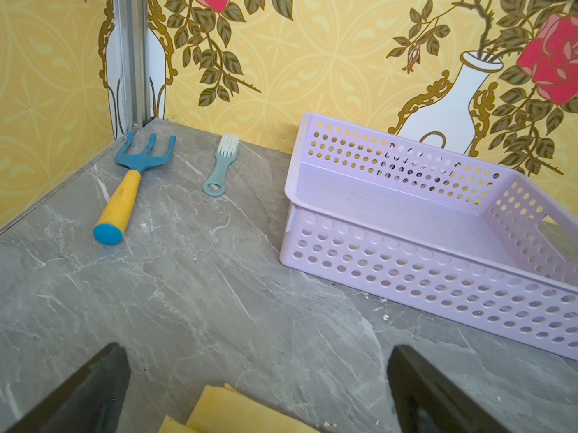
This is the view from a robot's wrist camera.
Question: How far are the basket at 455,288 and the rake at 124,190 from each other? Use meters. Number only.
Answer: 0.345

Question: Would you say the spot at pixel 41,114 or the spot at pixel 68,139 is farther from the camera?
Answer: spot at pixel 68,139

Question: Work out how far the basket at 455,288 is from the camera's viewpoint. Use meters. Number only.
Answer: 0.279

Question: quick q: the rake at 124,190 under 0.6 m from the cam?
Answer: Yes

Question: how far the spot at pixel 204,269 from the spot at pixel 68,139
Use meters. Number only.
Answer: 0.284

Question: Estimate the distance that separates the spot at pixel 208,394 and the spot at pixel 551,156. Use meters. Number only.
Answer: 0.654

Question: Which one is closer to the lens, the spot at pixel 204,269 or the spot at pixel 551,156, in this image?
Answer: spot at pixel 204,269

